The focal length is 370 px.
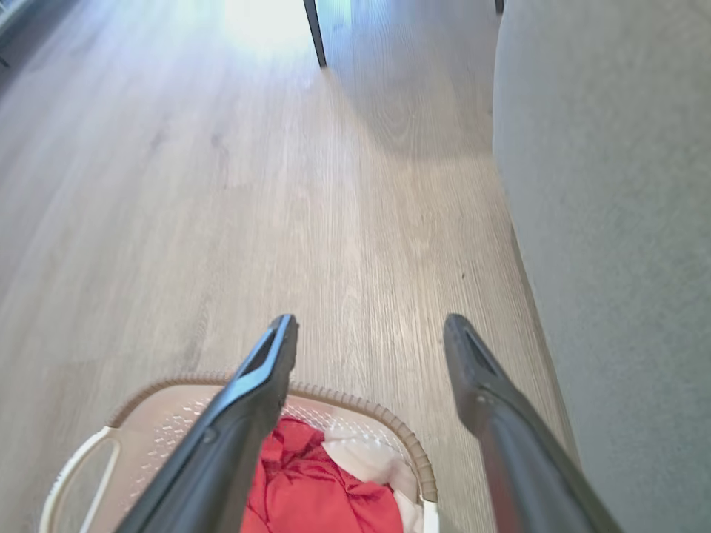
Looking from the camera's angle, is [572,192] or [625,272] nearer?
[625,272]

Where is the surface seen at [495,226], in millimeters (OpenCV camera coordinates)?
(195, -55, 508)

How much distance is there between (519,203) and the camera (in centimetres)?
32.2

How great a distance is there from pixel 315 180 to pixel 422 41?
431 mm

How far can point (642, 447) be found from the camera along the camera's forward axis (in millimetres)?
173

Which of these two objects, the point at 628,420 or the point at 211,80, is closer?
the point at 628,420

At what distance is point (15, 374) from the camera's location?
62.4 cm

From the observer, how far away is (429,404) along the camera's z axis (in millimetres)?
411

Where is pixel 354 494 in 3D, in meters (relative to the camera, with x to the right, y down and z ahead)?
(-0.001, 0.204, 0.327)

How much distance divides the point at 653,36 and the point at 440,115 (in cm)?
53.7

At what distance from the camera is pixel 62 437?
52.3cm

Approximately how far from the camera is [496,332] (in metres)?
0.43

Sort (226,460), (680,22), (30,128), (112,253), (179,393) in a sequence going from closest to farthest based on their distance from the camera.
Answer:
(226,460)
(680,22)
(179,393)
(112,253)
(30,128)

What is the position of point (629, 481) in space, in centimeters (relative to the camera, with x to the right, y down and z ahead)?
(14.9, 11.7, 19.1)

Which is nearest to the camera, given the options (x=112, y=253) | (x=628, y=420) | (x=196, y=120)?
(x=628, y=420)

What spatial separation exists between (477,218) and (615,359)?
0.35m

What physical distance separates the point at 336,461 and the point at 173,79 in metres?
1.13

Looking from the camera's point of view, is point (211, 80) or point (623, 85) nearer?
point (623, 85)

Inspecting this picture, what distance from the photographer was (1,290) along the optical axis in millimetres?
765

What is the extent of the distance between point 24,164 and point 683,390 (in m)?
1.45

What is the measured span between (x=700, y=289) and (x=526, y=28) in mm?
213

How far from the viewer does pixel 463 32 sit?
30.63 inches

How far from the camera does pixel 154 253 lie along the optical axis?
26.76 inches
